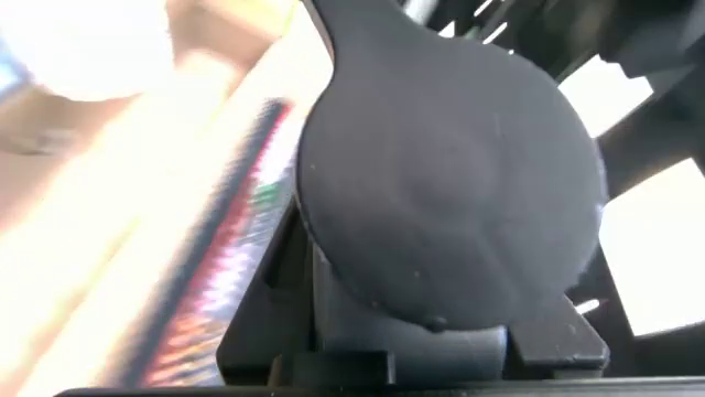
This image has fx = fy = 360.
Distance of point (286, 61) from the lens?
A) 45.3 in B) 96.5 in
A
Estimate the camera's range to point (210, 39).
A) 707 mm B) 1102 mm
B
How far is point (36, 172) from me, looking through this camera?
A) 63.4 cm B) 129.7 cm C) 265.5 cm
A
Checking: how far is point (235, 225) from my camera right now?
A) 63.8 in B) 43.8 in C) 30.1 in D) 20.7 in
C
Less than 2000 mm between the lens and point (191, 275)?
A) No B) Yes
B
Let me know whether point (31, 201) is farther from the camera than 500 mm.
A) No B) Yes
B
